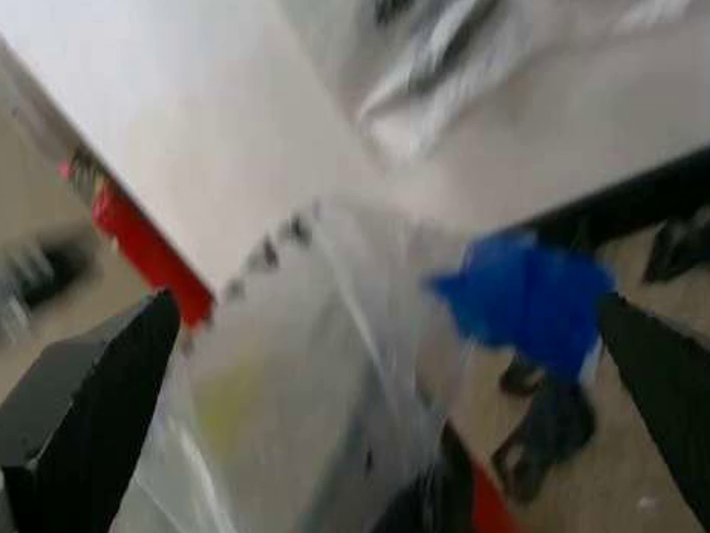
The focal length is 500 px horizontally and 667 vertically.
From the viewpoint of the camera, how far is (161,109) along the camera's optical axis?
0.793 metres

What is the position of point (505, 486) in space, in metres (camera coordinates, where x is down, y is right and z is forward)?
(0.162, 0.147, 0.485)

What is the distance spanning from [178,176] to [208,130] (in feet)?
0.474

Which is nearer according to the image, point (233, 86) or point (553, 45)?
point (553, 45)

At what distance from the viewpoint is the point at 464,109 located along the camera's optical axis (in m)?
0.506

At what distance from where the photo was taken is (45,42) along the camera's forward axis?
32.49 inches

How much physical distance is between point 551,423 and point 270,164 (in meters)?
0.476

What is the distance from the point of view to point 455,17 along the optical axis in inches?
18.48

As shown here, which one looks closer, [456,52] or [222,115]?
[456,52]

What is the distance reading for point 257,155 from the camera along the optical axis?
29.62 inches

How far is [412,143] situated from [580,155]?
17.6 cm

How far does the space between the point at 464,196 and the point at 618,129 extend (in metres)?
0.179

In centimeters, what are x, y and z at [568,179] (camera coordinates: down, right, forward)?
(-7.0, 23.1, 55.2)

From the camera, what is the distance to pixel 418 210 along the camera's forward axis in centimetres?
66.5

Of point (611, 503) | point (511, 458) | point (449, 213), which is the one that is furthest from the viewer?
point (449, 213)

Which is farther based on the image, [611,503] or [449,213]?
[449,213]

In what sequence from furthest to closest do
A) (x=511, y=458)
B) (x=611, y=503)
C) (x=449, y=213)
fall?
(x=449, y=213), (x=511, y=458), (x=611, y=503)

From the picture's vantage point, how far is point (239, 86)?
2.264 feet

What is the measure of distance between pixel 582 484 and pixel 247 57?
20.96 inches

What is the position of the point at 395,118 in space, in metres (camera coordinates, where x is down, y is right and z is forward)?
(-0.113, 0.041, 0.520)

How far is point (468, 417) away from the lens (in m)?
0.566

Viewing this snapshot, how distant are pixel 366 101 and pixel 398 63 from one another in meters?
0.043

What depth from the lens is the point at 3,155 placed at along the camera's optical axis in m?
1.955
